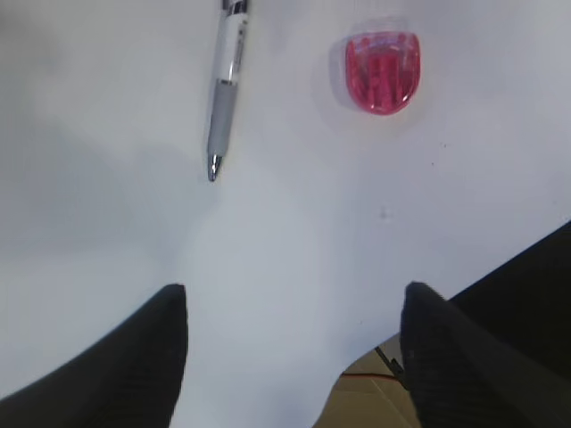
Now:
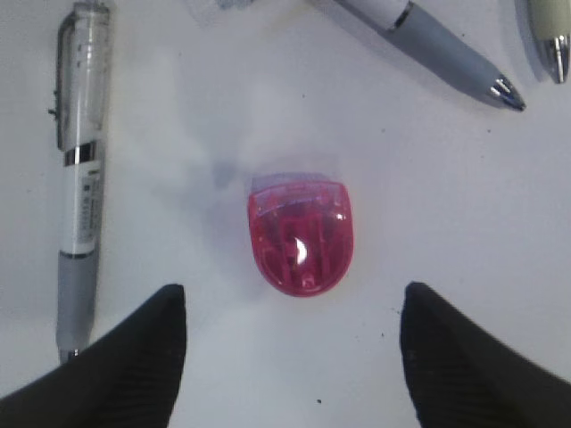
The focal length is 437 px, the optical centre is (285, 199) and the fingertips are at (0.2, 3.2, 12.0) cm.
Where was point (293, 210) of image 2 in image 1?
[378, 51]
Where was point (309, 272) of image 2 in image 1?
[386, 96]
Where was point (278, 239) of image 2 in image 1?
[366, 72]
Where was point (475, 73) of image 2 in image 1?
out of view
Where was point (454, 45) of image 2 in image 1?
out of view
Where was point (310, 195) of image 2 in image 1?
[390, 41]
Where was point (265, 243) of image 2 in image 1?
[356, 74]
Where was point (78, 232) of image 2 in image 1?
[233, 64]
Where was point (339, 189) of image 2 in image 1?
[412, 36]
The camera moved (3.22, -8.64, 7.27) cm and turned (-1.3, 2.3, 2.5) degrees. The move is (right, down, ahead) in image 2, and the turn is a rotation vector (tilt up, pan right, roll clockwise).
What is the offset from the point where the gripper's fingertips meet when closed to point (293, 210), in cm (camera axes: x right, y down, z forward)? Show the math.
In image 1: (378, 51)
Lens distortion: small
Corrected for the turn = (378, 51) rotated by (1.3, -2.3, -2.5) degrees = (354, 37)
Disparity in y = 37 - 210 = -173 px
Pixels from centre = 37 - 199 = -162 px
Depth = (focal length × move down - pixels from centre × move ahead) / disparity = (437 × (-8.64) - (-162) × 7.27) / (-173) = (-3775.68 - (-1177.74)) / (-173) = -2597.94 / (-173) = 15.0 cm
Right of the camera = (x - centre x) × depth / focal length = (293 - 285) × 15.0 / 437 = 0.3 cm
Down from the camera = (y - centre y) × depth / focal length = (210 - 199) × 15.0 / 437 = 0.4 cm
Offset = (right, down, depth) - fingertips = (0.3, 0.4, 15.0) - (0.2, 3.2, 12.0) = (0.1, -2.8, 3.0) cm
Would closing now pinch that exact spot? no
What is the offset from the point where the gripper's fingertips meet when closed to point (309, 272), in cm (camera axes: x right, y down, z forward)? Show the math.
In image 1: (386, 96)
Lens distortion: small
Corrected for the turn = (386, 96) rotated by (1.3, -2.3, -2.5) degrees = (363, 82)
Disparity in y = 82 - 272 = -190 px
Pixels from centre = 82 - 199 = -117 px
Depth = (focal length × move down - pixels from centre × move ahead) / disparity = (437 × (-8.64) - (-117) × 7.27) / (-190) = (-3775.68 - (-850.59)) / (-190) = -2925.09 / (-190) = 15.4 cm
Right of the camera = (x - centre x) × depth / focal length = (309 - 285) × 15.4 / 437 = 0.8 cm
Down from the camera = (y - centre y) × depth / focal length = (272 - 199) × 15.4 / 437 = 2.6 cm
Offset = (right, down, depth) - fingertips = (0.8, 2.6, 15.4) - (0.2, 3.2, 12.0) = (0.6, -0.6, 3.4) cm
Would closing now pinch that exact spot? no
